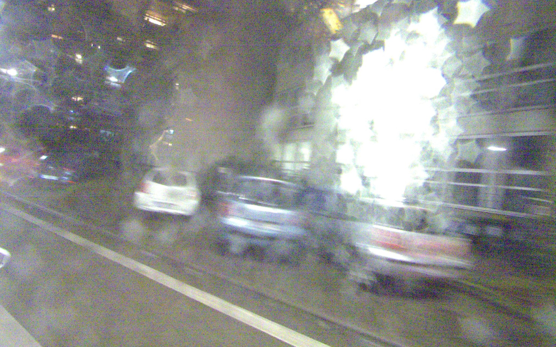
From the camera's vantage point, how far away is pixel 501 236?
10.0 metres

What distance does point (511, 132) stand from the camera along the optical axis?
10634mm

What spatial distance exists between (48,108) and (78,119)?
2235 millimetres

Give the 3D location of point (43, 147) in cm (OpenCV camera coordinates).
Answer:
(-2115, -289, 2564)

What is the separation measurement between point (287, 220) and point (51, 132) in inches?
1060

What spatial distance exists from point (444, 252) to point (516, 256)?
226 inches

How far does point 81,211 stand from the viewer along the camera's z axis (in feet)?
23.4

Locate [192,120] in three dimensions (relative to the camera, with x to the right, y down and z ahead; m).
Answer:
(-6.26, -4.24, 20.69)

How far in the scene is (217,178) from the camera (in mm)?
14643

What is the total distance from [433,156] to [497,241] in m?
5.87

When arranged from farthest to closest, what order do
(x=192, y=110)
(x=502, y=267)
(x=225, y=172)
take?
1. (x=192, y=110)
2. (x=225, y=172)
3. (x=502, y=267)

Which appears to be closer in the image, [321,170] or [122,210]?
[122,210]

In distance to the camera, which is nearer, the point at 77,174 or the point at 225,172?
the point at 77,174

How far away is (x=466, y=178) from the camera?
1187 cm

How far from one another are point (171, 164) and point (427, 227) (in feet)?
60.4

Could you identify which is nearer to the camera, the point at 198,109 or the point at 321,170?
the point at 321,170

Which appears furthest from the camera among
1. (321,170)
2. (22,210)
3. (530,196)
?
(321,170)

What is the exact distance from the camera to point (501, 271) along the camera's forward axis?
7.17 meters

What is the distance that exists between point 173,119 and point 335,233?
700 inches

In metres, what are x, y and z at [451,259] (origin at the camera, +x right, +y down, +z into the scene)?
(2.72, 1.18, 4.50)

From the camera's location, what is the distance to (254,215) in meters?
5.18

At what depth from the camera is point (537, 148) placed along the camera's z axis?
13.4m

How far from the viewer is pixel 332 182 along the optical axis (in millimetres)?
18576
